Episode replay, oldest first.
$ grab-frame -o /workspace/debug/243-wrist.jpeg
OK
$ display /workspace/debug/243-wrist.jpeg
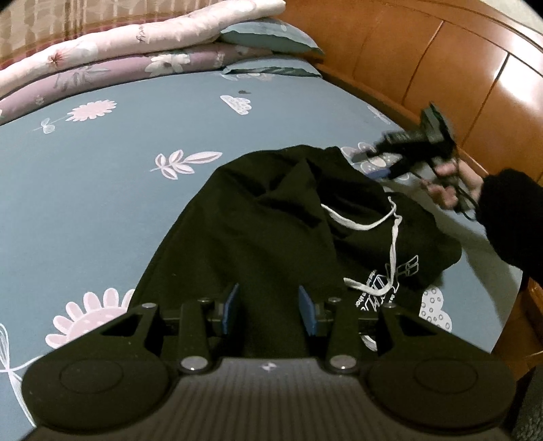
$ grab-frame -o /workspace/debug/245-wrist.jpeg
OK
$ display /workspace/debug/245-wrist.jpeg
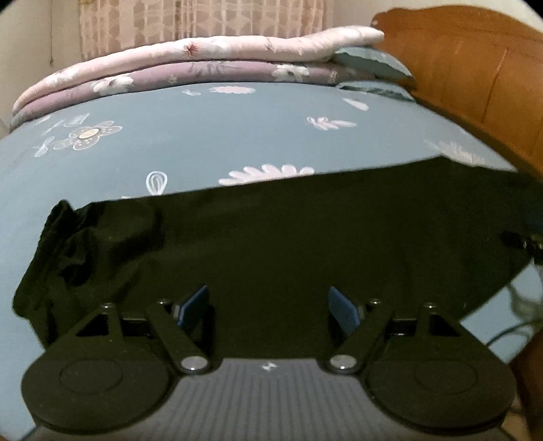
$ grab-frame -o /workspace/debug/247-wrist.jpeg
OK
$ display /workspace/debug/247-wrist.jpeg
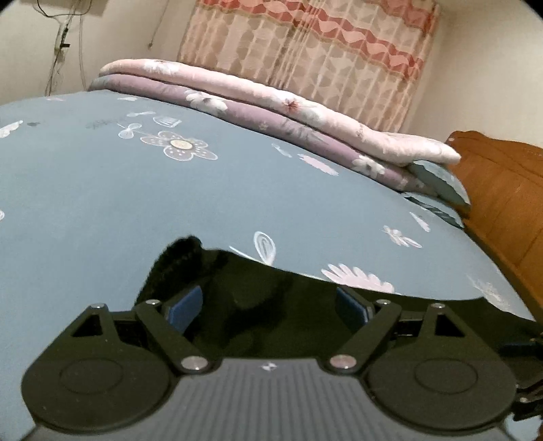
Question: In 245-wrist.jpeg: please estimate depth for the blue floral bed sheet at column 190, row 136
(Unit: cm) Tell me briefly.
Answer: It's roughly 40.5 cm from the lens.

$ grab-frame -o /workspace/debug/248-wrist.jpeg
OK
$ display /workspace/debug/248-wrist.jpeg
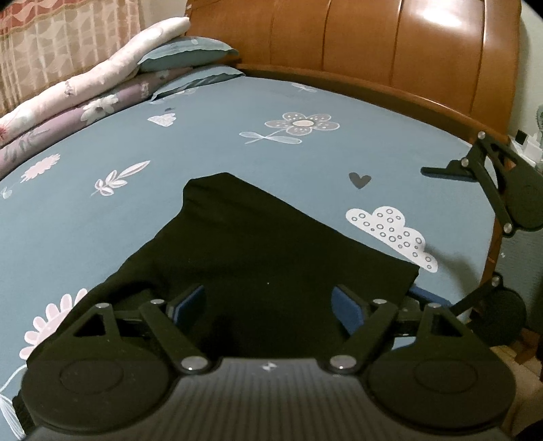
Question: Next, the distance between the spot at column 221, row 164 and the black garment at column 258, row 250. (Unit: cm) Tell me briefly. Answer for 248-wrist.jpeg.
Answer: Roughly 21.0 cm.

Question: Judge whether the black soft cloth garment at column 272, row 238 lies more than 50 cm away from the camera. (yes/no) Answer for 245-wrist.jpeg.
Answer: no

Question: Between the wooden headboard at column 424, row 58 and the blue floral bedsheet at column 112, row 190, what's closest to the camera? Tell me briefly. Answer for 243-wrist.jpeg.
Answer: Closer: the blue floral bedsheet

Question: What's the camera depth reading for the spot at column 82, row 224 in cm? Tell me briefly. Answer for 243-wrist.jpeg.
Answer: I'd estimate 27.8 cm.

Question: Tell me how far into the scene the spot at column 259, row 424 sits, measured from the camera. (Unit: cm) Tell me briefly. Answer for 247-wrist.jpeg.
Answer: The depth is 4.0 cm.

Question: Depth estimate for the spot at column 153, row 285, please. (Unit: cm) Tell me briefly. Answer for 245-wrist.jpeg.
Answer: Maybe 17.1 cm.

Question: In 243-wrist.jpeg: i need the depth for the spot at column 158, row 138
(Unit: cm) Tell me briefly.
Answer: Depth: 43.3 cm.

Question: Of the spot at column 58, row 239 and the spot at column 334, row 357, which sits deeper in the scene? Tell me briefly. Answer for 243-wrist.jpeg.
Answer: It would be the spot at column 58, row 239.

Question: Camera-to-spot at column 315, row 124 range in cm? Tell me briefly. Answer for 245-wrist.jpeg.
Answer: 49.3 cm, roughly.

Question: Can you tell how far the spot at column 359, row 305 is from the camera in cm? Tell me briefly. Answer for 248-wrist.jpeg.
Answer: Roughly 11.3 cm.

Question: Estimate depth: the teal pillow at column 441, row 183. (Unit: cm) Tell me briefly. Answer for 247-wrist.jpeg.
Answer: It's about 99.3 cm away.

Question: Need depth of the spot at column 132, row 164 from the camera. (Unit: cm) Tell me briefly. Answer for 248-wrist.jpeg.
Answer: About 41.9 cm.

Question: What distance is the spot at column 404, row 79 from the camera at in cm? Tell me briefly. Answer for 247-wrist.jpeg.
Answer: Approximately 192.8 cm.

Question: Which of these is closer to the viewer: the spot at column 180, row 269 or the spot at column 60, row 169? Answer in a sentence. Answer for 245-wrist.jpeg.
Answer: The spot at column 180, row 269 is closer to the camera.

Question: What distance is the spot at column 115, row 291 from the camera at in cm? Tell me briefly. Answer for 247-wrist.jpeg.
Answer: I'd say 17.4 cm.

